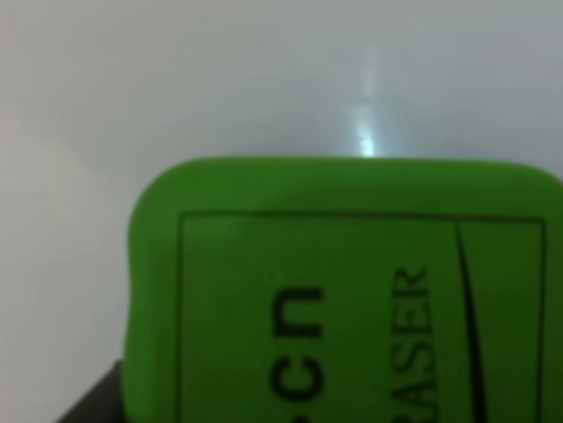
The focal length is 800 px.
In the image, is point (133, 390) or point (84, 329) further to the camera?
point (84, 329)

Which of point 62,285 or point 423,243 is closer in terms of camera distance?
point 423,243

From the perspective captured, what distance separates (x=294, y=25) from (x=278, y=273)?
4.7cm

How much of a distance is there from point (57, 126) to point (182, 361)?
0.053 metres

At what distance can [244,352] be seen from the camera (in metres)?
0.096

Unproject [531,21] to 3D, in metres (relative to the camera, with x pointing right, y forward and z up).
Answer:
(0.038, 0.122, 0.029)

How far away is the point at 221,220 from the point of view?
0.314 feet

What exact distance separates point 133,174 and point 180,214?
0.037m

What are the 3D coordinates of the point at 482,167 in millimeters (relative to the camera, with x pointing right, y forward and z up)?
(24, 96, 5)

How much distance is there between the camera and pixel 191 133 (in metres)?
0.129

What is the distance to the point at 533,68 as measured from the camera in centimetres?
12.3

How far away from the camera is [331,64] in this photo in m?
0.126

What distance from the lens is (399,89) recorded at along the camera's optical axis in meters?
0.126

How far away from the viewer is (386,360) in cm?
9.5

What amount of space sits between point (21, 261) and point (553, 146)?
8.7cm

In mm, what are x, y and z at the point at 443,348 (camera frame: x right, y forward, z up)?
(19, 95, -16)

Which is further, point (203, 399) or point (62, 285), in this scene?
point (62, 285)

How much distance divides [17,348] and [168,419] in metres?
0.050

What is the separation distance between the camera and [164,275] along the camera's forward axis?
9.6 cm

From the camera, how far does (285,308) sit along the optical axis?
9.6 centimetres
